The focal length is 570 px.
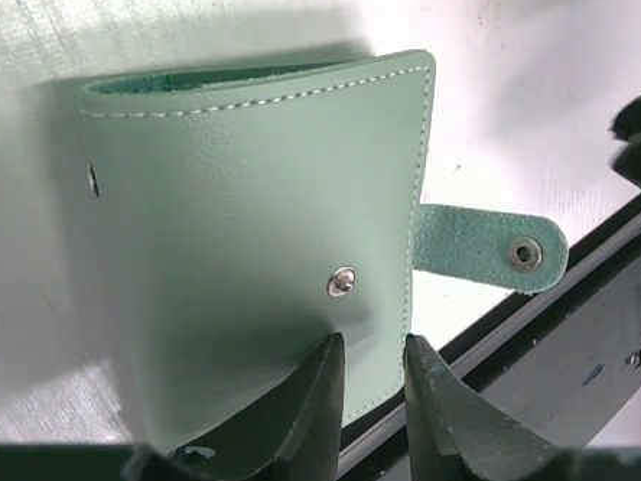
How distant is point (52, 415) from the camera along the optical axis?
129 mm

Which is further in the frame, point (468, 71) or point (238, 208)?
point (468, 71)

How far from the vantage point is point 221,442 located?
0.256 ft

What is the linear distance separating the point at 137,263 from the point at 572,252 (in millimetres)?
204

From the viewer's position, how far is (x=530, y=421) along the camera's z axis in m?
0.276

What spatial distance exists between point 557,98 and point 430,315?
0.089 metres

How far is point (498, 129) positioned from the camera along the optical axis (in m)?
0.183

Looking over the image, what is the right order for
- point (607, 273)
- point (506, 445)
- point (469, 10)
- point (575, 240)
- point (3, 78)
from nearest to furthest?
point (506, 445) < point (3, 78) < point (469, 10) < point (575, 240) < point (607, 273)

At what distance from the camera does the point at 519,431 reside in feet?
0.263

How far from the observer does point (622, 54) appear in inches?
8.44

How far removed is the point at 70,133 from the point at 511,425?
9.3cm

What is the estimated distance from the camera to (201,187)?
10.9cm

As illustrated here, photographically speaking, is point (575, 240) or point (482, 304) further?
point (575, 240)

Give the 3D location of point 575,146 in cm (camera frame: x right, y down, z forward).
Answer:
(9.9, -3.7, 21.7)

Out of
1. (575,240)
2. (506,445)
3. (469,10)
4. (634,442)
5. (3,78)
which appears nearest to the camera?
(506,445)

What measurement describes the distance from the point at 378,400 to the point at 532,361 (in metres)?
0.114

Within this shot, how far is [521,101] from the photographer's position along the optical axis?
186 millimetres

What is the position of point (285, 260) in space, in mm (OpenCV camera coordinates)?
(-8, 5, 128)

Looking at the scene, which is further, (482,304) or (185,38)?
(482,304)

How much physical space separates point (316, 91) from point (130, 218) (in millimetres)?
43

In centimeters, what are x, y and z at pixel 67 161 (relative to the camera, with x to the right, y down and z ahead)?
(-4.7, -1.5, 11.2)

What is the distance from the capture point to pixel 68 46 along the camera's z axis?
106mm

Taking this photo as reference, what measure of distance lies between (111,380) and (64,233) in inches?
1.51
